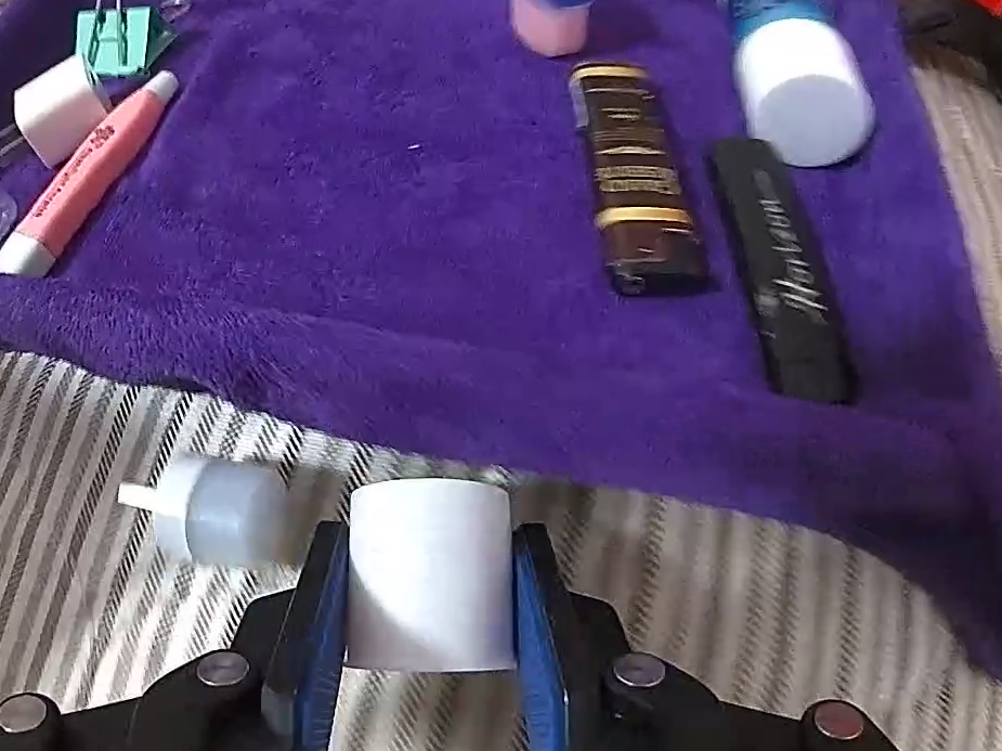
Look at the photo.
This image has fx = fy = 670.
the white cylinder located at 431,543 how wide

2.6 centimetres.

Looking at this photo, is the white cylinder located at 431,543 or the purple towel located at 353,240 farther from where the picture was taken?

The purple towel.

Please give distance of the white cylinder located at 431,543 from the purple towel located at 353,240.

9.0 centimetres.

